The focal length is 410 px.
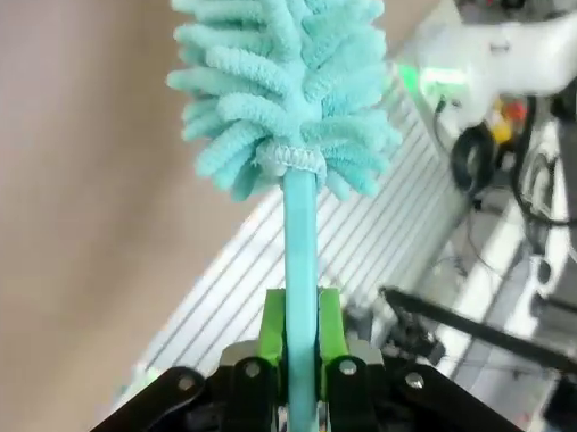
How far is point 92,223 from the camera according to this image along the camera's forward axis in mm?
283

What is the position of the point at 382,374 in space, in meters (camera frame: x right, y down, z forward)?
(0.026, 0.044, 0.106)

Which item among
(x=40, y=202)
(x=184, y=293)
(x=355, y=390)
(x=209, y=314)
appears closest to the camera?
(x=355, y=390)

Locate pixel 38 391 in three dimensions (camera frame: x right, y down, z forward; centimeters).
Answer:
(-20.5, 14.4, 27.3)

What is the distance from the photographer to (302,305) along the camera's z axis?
0.124 metres

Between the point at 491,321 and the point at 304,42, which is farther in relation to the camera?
the point at 491,321

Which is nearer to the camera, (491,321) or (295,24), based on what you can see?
(295,24)

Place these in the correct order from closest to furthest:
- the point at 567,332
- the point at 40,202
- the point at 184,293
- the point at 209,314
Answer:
1. the point at 40,202
2. the point at 184,293
3. the point at 209,314
4. the point at 567,332

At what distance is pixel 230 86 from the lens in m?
0.114

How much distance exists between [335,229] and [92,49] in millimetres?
459

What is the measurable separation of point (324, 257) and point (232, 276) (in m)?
0.160

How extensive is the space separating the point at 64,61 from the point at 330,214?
17.80 inches

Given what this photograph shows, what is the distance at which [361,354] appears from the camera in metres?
0.120

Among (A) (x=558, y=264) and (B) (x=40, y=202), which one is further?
(A) (x=558, y=264)

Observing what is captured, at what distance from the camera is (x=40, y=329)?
26.9 cm

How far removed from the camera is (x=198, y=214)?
0.335 metres

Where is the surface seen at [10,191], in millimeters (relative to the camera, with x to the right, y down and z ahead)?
(-192, -16, 241)

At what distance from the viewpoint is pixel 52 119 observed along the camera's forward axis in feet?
0.819

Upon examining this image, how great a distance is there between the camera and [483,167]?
2.756ft

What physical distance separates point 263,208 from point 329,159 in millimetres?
428

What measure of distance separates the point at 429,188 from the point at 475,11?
5.616 feet

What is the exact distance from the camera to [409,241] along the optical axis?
2.494 ft

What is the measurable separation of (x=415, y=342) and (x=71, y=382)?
2.013 feet
